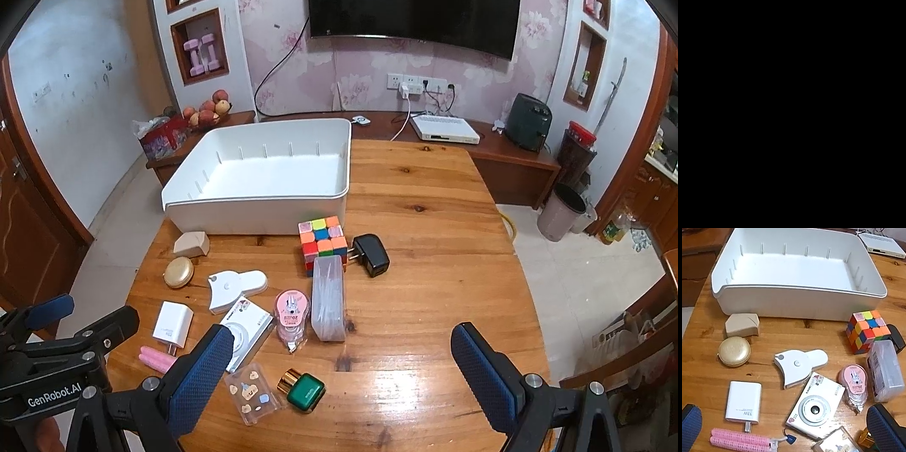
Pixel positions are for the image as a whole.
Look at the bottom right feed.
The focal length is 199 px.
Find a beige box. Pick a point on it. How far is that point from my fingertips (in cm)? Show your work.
Where the fingertips would meet: at (781, 400), depth ≈ 13.1 cm
Beige box: at (742, 325), depth ≈ 32.8 cm
Ahead = object depth − fingertip depth = 32.8 − 13.1 = 19.7 cm
Right of the fingertips ≈ -6.7 cm
Down from the fingertips ≈ -7.5 cm
Total distance = √(ahead² + right² + down²) = √(19.7² + (-6.7)² + (-7.5)²) = 22.1 cm
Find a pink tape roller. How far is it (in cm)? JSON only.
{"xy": [853, 384], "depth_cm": 28.6}
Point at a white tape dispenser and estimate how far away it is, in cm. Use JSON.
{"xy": [800, 364], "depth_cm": 29.8}
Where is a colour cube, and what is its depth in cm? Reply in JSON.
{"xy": [867, 330], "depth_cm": 29.5}
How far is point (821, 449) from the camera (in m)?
0.23
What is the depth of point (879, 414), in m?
0.09
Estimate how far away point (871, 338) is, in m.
0.29
